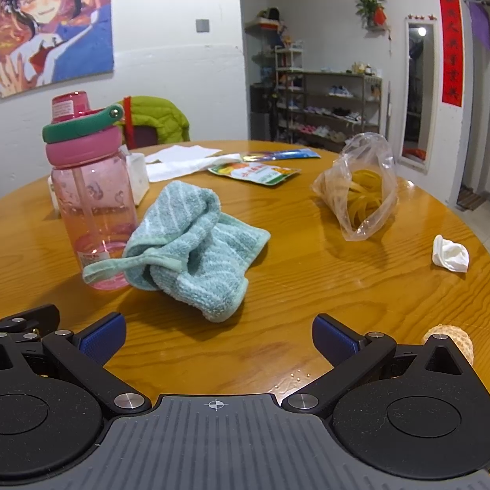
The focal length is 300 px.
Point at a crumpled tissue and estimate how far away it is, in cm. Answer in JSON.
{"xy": [449, 252], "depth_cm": 26.3}
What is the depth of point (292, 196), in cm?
44.3
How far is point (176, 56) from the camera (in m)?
1.444
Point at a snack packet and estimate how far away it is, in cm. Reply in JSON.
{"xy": [254, 171], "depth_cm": 53.2}
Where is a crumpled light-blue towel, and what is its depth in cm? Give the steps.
Position in the image: (197, 252)
Opposite edges: (164, 292), (199, 187)
Apparent size = √((199 − 164)² + (292 − 187)²) = 111 px
Real size ≈ 9.8 cm
Distance from the camera = focal length × real size / apparent size = 300 × 9.8 / 111 = 26.5 cm
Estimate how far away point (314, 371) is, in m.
0.186
